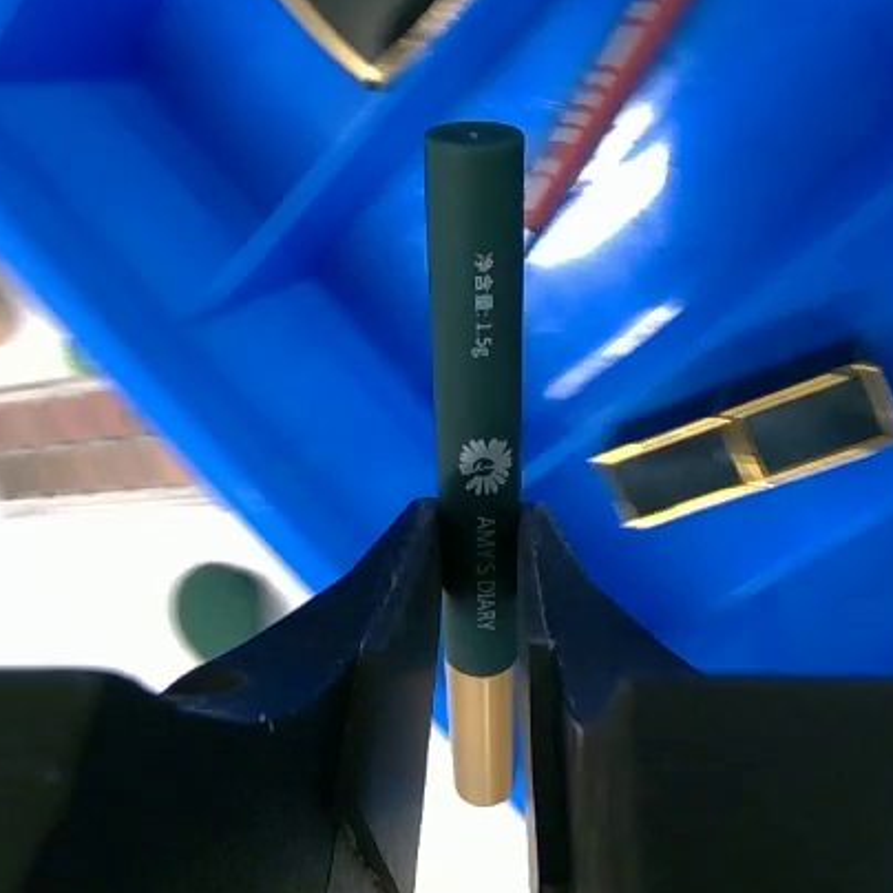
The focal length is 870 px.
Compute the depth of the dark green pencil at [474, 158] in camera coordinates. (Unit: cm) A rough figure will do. 11
